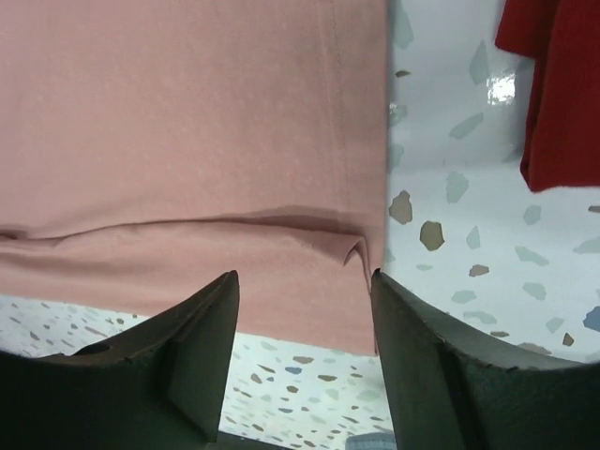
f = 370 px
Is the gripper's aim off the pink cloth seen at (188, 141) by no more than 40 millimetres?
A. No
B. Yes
A
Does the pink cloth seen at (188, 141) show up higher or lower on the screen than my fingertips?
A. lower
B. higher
B
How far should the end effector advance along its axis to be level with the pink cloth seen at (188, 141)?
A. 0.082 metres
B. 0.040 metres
A
